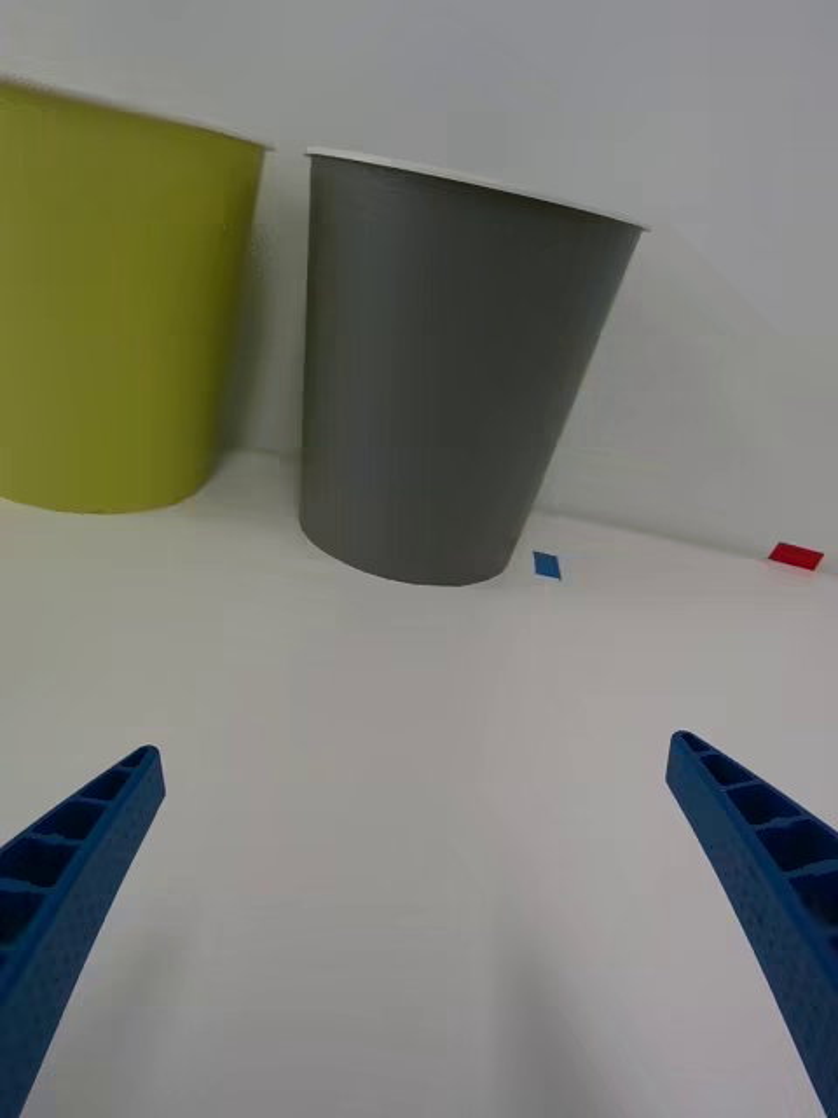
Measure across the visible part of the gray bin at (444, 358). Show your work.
Physical size ≈ 22.5 cm
Edge pixels: (376, 573), (477, 184)
Apparent size = √((477 - 376)² + (573 - 184)²) = 402 px
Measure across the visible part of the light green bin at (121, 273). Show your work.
Physical size ≈ 22.4 cm
Edge pixels: (69, 509), (132, 114)
Apparent size = √((132 - 69)² + (509 - 114)²) = 400 px
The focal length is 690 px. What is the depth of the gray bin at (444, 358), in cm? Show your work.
Distance from the camera = focal length × physical size / apparent size = 690 × 22.5 / 402 = 38.6 cm
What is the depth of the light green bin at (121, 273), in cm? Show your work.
Distance from the camera = focal length × physical size / apparent size = 690 × 22.4 / 400 = 38.6 cm
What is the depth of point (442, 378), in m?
0.372
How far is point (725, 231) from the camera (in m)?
0.492
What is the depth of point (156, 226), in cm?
36.1
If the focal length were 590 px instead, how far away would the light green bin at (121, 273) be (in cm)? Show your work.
Distance from the camera = focal length × physical size / apparent size = 590 × 22.4 / 400 = 33.0 cm
